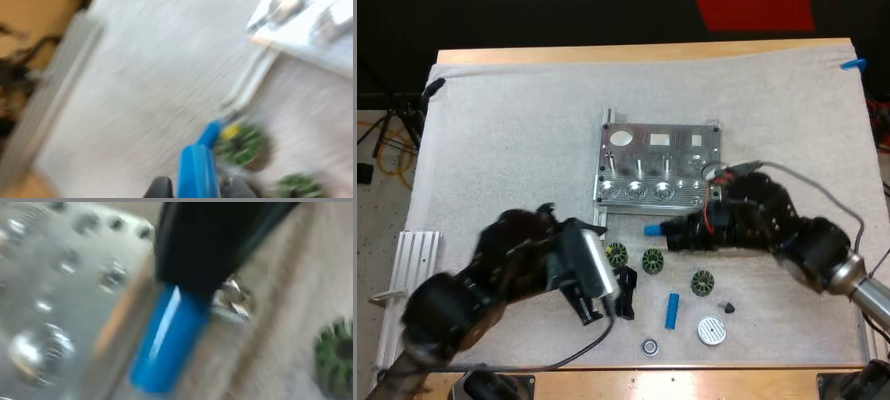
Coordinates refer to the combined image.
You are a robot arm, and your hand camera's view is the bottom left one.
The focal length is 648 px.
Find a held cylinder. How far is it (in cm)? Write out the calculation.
Location: (166, 339)
Endpoints: (145, 333), (189, 351)
Apparent span = sqrt((189 - 145)^2 + (351 - 333)^2) = 48 px
Physical span ≈ 1.5 cm
Depth = focal length * physical span / apparent span = 648 * 1.5 / 48 = 20.2 cm
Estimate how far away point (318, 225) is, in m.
0.447
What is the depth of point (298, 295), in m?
0.426
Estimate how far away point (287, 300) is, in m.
0.426
